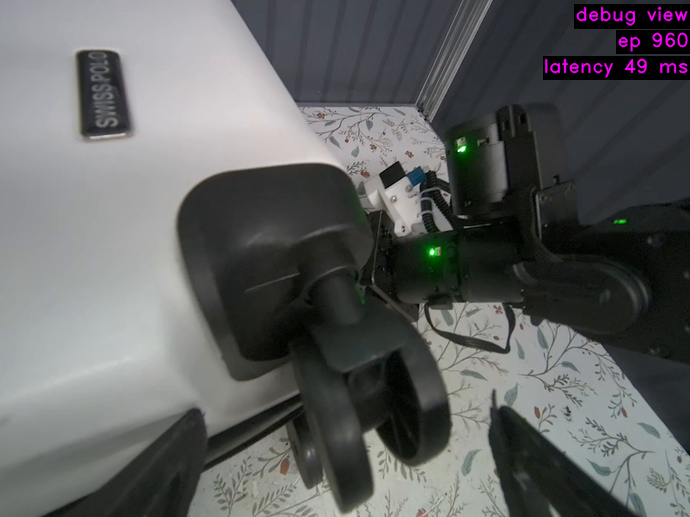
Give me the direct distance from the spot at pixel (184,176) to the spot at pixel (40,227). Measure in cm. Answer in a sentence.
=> Measured point to point, the spot at pixel (184,176) and the spot at pixel (40,227) are 4.1 centimetres apart.
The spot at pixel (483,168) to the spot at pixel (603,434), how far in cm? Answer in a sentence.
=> From the spot at pixel (483,168) to the spot at pixel (603,434) it is 36.3 centimetres.
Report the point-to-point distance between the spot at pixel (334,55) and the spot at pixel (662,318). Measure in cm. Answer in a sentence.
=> The spot at pixel (662,318) lies at a distance from the spot at pixel (334,55) of about 56.3 centimetres.
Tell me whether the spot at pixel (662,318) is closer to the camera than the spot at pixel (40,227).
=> No
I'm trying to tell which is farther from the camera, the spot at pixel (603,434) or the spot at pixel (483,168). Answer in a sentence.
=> In terms of distance to the camera, between the spot at pixel (603,434) and the spot at pixel (483,168) the larger belongs to the spot at pixel (603,434).
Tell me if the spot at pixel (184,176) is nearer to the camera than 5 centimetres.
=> No
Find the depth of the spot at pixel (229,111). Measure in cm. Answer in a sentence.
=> The depth at the spot at pixel (229,111) is 13.3 centimetres.
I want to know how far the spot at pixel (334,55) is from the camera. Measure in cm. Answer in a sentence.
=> In this image, the depth of the spot at pixel (334,55) is roughly 52.3 centimetres.
